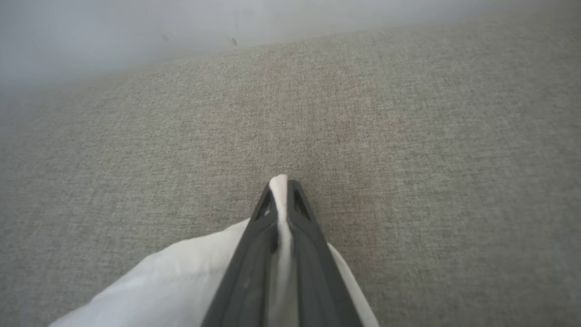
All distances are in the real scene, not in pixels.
What's the spatial distance between the spot at pixel 430,105 and the spot at pixel 539,185? Use a full sentence.
Answer: As the crow flies, the spot at pixel 430,105 to the spot at pixel 539,185 is 0.064 metres.
Nearer to camera: the spot at pixel 487,74, or the spot at pixel 539,185? Use a full sentence.
Answer: Looking at the spot at pixel 487,74 and the spot at pixel 539,185, what sits nearer the lens is the spot at pixel 539,185.
Estimate, in the real 3D scene, the distance from the spot at pixel 504,90 to the spot at pixel 416,76. Use a full sentence.
Answer: Measured point to point, the spot at pixel 504,90 and the spot at pixel 416,76 are 0.052 metres apart.
which one is more distant the spot at pixel 168,14 or the spot at pixel 437,80
Use a full sentence.
Answer: Of the spot at pixel 168,14 and the spot at pixel 437,80, the more remote from the camera is the spot at pixel 168,14.
Can you tell how far the spot at pixel 504,90 is from the camera? Use a full sentence.
Answer: The spot at pixel 504,90 has a depth from the camera of 0.129 metres.
How far off is the spot at pixel 430,105 from whoever took this picture? Use a full sentence.
Answer: From the viewpoint of this photo, the spot at pixel 430,105 is 0.129 metres away.
